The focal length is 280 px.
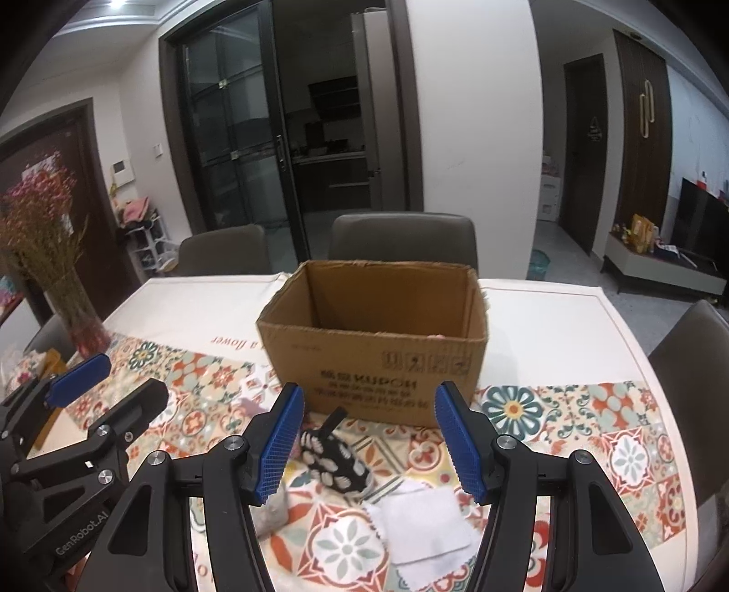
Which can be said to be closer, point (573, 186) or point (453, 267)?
point (453, 267)

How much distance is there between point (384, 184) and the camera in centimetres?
147.9

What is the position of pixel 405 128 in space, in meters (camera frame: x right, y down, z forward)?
(0.170, -0.856, 1.088)

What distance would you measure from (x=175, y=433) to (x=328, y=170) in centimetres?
335.3

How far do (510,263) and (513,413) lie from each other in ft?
4.157

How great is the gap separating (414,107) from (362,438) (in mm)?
1302

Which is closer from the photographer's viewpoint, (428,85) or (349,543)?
(349,543)

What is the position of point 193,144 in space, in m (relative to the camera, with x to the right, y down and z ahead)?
(-1.161, -1.123, 1.341)

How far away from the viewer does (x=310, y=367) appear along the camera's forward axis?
0.290 meters

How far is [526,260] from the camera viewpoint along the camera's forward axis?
1.335 metres

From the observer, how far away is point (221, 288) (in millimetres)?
679

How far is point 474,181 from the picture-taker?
1.164 meters

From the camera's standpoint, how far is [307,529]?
23.1 cm

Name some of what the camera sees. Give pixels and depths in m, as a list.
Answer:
- black spotted pouch (335, 460): 0.243 m
- white folded cloth (422, 524): 0.223 m

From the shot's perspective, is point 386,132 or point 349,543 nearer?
point 349,543

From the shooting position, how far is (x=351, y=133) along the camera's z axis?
3.011 meters

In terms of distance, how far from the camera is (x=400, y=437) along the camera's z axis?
0.320m

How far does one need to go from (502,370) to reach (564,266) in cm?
226.7
